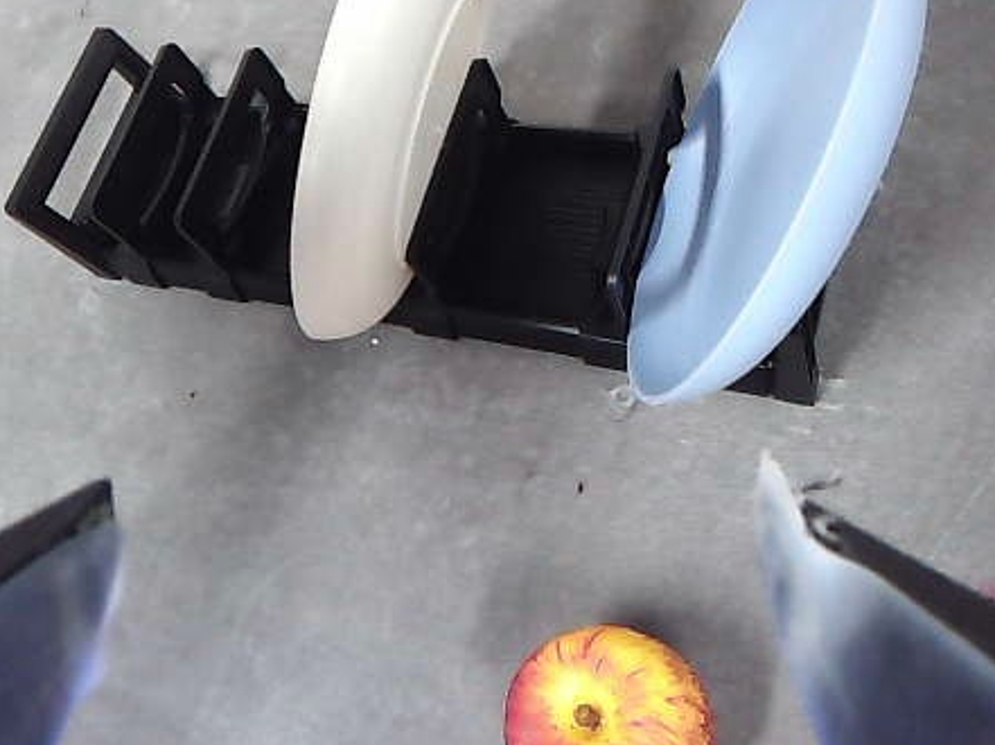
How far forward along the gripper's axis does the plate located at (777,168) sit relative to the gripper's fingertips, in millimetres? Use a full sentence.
Moving straight along its axis, the tool tip reaches the level of the plate located at (777,168) after 279mm.
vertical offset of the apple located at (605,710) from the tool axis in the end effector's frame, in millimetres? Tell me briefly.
It's 181mm down in the gripper's frame.
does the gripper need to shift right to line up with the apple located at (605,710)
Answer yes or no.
Yes.
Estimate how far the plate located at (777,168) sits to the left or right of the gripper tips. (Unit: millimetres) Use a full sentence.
The off-center distance of the plate located at (777,168) from the gripper centerline is 131mm to the right.
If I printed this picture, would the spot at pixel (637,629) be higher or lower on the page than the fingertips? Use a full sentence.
In the picture, the spot at pixel (637,629) appears lower than the fingertips.
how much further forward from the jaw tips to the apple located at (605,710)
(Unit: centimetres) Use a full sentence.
The forward distance from the fingertips along the tool axis to the apple located at (605,710) is 16.1cm.
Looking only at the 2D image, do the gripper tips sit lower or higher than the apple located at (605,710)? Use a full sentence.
In the 2D image, the gripper tips appear higher than the apple located at (605,710).
